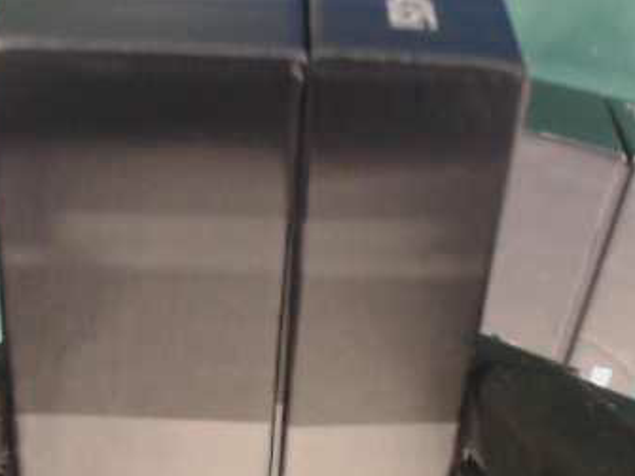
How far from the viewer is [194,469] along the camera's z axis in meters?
0.134

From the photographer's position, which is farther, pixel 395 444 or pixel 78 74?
pixel 395 444

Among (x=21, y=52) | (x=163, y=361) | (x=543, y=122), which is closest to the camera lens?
(x=21, y=52)

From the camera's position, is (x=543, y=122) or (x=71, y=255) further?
(x=543, y=122)

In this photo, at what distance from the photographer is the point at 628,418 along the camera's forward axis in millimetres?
115

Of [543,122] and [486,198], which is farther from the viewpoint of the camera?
[543,122]

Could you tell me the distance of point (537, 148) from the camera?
13.29 inches

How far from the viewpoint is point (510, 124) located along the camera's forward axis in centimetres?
11.1

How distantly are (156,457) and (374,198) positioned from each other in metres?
0.040

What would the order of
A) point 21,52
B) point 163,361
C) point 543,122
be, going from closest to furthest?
1. point 21,52
2. point 163,361
3. point 543,122

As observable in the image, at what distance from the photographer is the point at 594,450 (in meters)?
0.107

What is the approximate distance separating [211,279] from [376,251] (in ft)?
0.053

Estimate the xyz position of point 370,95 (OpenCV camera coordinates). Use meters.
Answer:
(0.005, -0.012, 0.108)

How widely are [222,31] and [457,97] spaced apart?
2.1 cm

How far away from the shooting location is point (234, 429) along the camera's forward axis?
0.430ft

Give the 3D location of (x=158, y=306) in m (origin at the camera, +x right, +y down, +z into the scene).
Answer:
(-0.016, 0.007, 0.120)

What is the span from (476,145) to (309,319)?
25mm

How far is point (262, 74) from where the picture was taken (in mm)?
107

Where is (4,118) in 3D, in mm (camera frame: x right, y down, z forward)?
(-27, -11, 107)

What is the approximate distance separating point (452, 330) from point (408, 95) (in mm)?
28

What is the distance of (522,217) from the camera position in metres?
0.344

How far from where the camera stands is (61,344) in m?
0.122

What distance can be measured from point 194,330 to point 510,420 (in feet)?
0.108
